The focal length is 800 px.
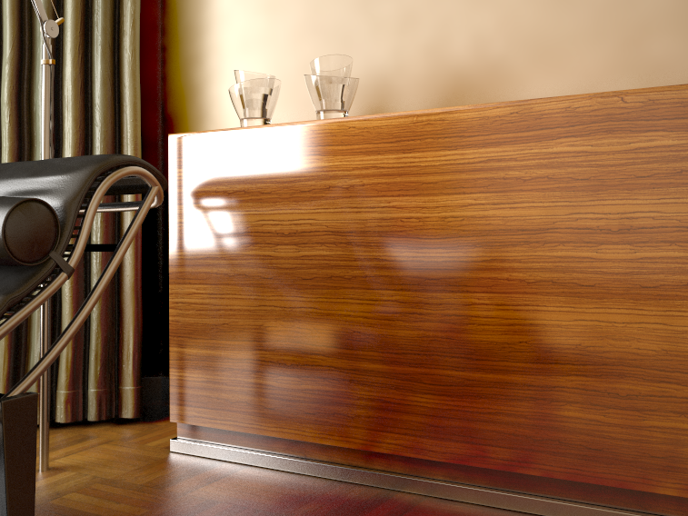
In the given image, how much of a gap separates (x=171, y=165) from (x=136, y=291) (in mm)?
551

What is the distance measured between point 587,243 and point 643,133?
0.26 m

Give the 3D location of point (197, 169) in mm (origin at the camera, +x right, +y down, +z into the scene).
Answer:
(-410, -248, 2246)

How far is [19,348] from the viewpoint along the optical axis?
2.69 m

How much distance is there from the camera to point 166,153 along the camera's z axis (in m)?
2.90

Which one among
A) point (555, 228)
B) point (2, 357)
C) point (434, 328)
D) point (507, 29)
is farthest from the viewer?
point (2, 357)

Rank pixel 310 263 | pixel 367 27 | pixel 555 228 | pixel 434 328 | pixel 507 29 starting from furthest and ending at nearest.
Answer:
1. pixel 367 27
2. pixel 507 29
3. pixel 310 263
4. pixel 434 328
5. pixel 555 228

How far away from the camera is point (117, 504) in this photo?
6.39 feet

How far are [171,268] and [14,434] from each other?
34.4 inches

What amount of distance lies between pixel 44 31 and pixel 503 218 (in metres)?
1.33

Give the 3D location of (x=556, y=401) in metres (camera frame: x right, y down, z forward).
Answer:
(0.45, 0.30, 1.75)

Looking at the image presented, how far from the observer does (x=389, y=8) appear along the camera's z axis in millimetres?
2391

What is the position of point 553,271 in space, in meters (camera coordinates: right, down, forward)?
(0.45, 0.03, 1.73)

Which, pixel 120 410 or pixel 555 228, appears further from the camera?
pixel 120 410

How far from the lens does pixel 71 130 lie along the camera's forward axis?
2619mm

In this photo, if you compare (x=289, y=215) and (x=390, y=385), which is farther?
(x=289, y=215)

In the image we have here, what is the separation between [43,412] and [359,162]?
1.08m

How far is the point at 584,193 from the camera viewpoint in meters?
1.69

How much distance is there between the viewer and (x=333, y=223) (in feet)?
6.62

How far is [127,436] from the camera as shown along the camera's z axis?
2.54 m

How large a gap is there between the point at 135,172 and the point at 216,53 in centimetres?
114

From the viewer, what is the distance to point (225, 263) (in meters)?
2.21

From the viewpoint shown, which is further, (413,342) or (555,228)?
(413,342)
